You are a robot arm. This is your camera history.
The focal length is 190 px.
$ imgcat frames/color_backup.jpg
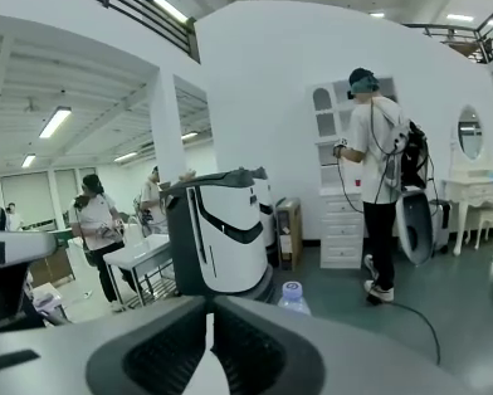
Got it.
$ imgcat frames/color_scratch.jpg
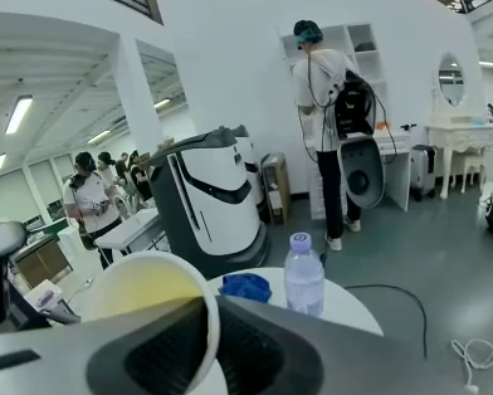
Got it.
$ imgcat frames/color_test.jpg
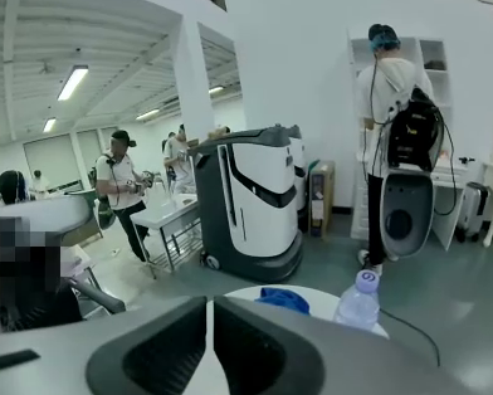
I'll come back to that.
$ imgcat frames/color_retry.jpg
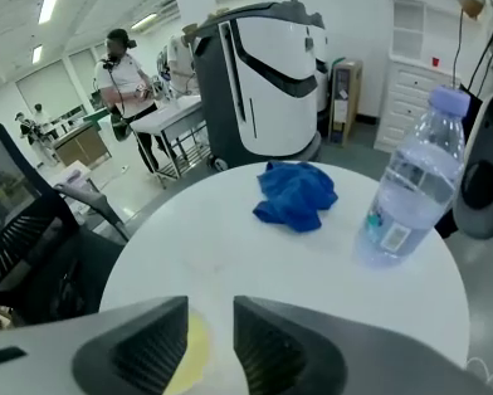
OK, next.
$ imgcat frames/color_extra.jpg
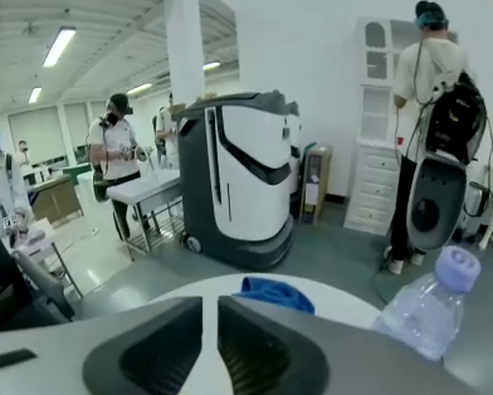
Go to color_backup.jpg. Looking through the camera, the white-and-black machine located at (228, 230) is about 1.2 meters away.
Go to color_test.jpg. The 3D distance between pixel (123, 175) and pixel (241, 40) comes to 2.2 meters.
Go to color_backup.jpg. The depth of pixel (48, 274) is 1.8 meters.
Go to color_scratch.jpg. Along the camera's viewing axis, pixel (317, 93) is 1.1 meters out.
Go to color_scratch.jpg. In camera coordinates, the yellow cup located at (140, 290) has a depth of 0.1 meters.
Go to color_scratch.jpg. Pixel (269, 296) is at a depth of 0.4 meters.
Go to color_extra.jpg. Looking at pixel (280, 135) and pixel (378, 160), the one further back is pixel (378, 160).
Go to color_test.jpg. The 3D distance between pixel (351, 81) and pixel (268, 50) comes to 1.0 meters.
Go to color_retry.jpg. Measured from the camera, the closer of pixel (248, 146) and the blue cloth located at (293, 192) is the blue cloth located at (293, 192).
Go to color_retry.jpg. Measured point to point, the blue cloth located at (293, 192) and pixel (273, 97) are 0.8 meters apart.
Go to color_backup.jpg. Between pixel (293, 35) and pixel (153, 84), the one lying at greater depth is pixel (293, 35).
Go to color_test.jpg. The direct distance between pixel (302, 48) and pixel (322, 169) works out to 1.4 meters.
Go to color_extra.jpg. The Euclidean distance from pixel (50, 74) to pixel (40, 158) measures 2.5 meters.
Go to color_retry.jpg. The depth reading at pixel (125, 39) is 1.1 meters.
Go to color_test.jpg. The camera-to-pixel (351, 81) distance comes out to 1.7 meters.
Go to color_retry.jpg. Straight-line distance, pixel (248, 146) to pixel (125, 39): 1.3 meters.
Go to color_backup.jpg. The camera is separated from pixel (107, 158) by 4.6 meters.
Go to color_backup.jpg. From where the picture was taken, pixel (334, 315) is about 1.2 meters away.
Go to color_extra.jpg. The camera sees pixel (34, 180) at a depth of 2.1 meters.
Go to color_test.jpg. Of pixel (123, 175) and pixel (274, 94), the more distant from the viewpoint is pixel (274, 94).
